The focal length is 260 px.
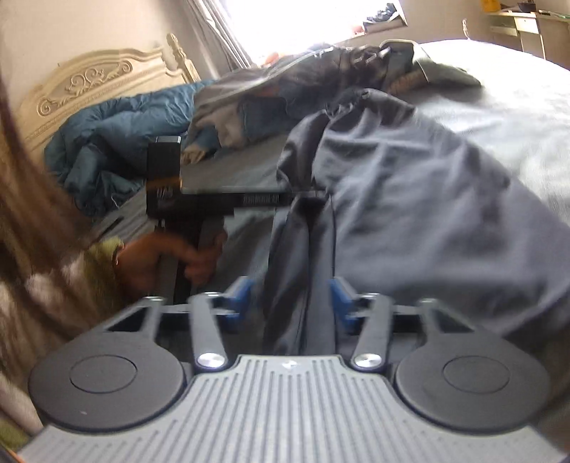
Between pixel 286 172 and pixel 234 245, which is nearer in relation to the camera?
pixel 234 245

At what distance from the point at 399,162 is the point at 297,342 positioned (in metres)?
0.219

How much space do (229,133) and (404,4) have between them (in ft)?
6.565

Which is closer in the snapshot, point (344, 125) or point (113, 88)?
point (344, 125)

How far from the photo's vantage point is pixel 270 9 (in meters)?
2.019

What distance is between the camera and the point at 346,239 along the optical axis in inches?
8.75

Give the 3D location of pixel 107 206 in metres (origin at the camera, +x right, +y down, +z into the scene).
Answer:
(-0.669, -0.050, 0.821)

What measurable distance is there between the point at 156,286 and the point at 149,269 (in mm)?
19

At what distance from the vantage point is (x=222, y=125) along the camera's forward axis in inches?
25.51

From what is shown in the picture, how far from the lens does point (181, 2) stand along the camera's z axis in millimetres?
1736

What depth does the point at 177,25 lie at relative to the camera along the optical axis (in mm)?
1787

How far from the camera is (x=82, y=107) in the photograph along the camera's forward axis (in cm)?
105.3

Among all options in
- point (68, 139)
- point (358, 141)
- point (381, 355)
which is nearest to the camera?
point (381, 355)

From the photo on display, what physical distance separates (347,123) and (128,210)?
64.7 centimetres

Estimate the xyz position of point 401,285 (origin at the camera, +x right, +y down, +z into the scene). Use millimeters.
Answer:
(76, 44, 165)

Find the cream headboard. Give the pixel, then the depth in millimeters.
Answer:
[89, 82], 1075 millimeters

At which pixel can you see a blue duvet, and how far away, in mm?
(107, 142), 850 mm

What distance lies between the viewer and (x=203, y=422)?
3.5 cm

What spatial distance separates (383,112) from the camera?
0.381m
